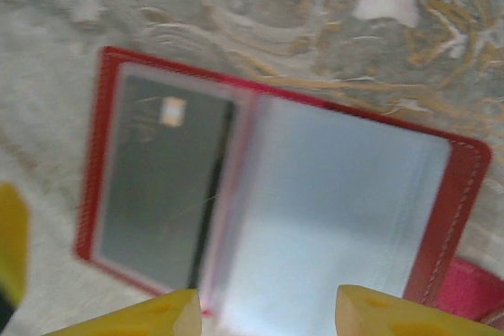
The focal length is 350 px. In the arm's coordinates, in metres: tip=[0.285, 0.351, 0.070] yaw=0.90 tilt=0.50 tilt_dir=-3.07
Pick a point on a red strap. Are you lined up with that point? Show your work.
Red strap: pixel (480, 290)
Going straight down, the gripper lands at: (311, 248)
Error right in the picture: about 0.061 m
Error up in the picture: about -0.011 m
Picture right, in the arm's axes = (cos(yaw), sin(yaw)) = (cos(0.90), sin(0.90)) = (0.622, 0.783)
Picture up, in the arm's axes = (-sin(yaw), cos(yaw)) = (-0.783, 0.622)
Move = error right * picture right + error up * picture up = 0.061 * (0.622, 0.783) + (-0.011) * (-0.783, 0.622) = (0.047, 0.041) m
Target = tip + move = (0.285, 0.351) + (0.047, 0.041) = (0.332, 0.392) m
Length of the move = sqrt(0.047^2 + 0.041^2) = 0.062 m
Lined up (within 0.02 m)? 0.062 >= 0.02, so no
